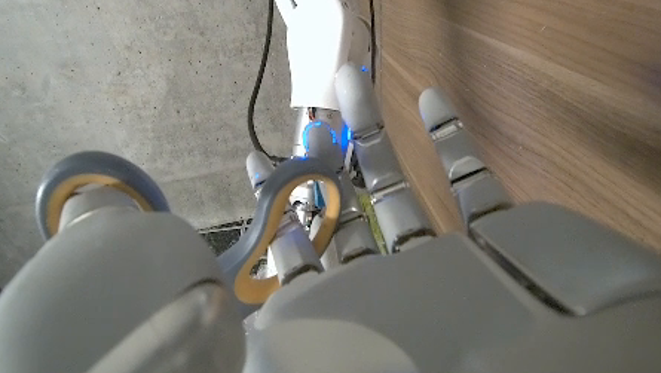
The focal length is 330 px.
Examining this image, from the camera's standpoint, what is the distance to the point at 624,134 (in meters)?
0.23

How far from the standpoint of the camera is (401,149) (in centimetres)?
71.1

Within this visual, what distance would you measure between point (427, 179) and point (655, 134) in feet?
1.24

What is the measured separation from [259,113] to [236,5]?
288 millimetres

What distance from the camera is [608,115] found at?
0.788ft

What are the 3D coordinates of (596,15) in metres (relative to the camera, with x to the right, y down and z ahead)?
(0.175, -0.105, 0.236)

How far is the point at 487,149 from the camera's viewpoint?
39.1 cm

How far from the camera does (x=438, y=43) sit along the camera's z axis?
1.545 feet

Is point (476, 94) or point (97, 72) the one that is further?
point (97, 72)

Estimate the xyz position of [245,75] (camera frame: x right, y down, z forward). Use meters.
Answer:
(-0.253, -0.303, 0.939)

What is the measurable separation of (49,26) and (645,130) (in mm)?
1173

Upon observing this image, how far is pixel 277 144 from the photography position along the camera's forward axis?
1.07 metres

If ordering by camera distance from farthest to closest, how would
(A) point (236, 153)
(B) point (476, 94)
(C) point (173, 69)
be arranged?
(A) point (236, 153) → (C) point (173, 69) → (B) point (476, 94)

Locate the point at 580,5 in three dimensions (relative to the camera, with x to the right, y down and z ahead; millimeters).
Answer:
(172, -117, 246)

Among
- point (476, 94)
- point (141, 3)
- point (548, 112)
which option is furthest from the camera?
point (141, 3)

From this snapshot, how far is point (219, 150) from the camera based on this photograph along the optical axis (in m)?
1.05

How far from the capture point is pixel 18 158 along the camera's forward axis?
0.97 meters

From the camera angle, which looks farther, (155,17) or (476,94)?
(155,17)

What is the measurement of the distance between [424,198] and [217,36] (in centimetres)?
68.2

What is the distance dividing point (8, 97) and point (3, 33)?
17.4cm

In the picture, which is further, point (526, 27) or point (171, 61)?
point (171, 61)

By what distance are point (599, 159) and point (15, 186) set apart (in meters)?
1.47

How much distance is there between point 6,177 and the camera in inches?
39.07
